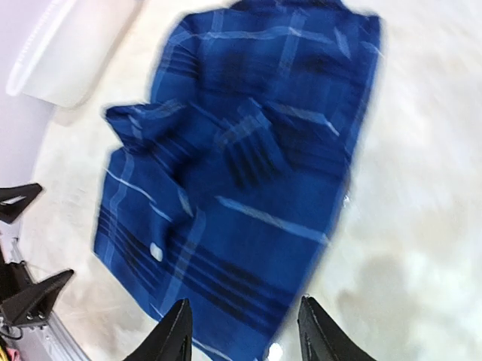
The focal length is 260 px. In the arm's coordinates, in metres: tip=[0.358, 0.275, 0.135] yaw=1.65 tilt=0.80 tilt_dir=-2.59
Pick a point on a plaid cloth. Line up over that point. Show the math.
Plaid cloth: at (224, 186)
Spot straight below the gripper: (299, 281)
Error right in the image ≈ -0.055 m
Error up in the image ≈ 0.076 m
Image right, in the arm's axes = (cos(yaw), sin(yaw)) = (cos(1.65), sin(1.65)) = (-0.079, 0.997)
Image up, in the arm's axes = (-sin(yaw), cos(yaw)) = (-0.997, -0.079)
Move = error right · image right + error up · image up = -0.055 · (-0.079, 0.997) + 0.076 · (-0.997, -0.079) = (-0.071, -0.061) m
New position = tip + move = (0.358, 0.275) + (-0.071, -0.061) = (0.287, 0.214) m
Length of the move = √((-0.071)² + (-0.061)²) = 0.094 m
Lined up before the move (within 0.02 m)? 0.094 ≥ 0.02, so no
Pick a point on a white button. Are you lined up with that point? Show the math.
White button: at (156, 252)
Spot straight below the gripper: (299, 281)
Error right in the image ≈ -0.131 m
Error up in the image ≈ 0.021 m
Image right, in the arm's axes = (cos(yaw), sin(yaw)) = (cos(1.65), sin(1.65)) = (-0.079, 0.997)
Image up, in the arm's axes = (-sin(yaw), cos(yaw)) = (-0.997, -0.079)
Move = error right · image right + error up · image up = -0.131 · (-0.079, 0.997) + 0.021 · (-0.997, -0.079) = (-0.011, -0.132) m
New position = tip + move = (0.358, 0.275) + (-0.011, -0.132) = (0.347, 0.143) m
Length of the move = √((-0.011)² + (-0.132)²) = 0.132 m
Lined up (within 0.02 m)? 0.132 ≥ 0.02, so no
